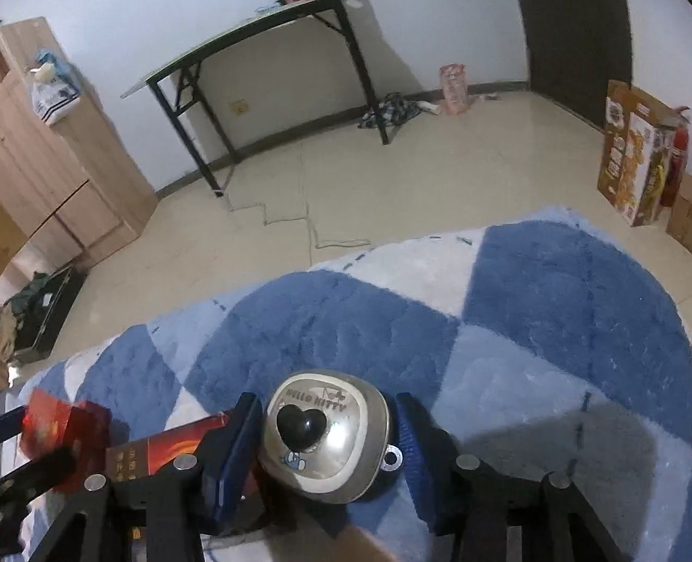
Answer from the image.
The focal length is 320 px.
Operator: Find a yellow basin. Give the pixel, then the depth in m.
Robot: I can't answer that: there isn't a yellow basin in the photo.
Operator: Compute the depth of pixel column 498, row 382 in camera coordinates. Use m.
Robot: 0.122 meters
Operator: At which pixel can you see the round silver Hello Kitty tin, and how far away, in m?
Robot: column 326, row 441, 0.106 meters
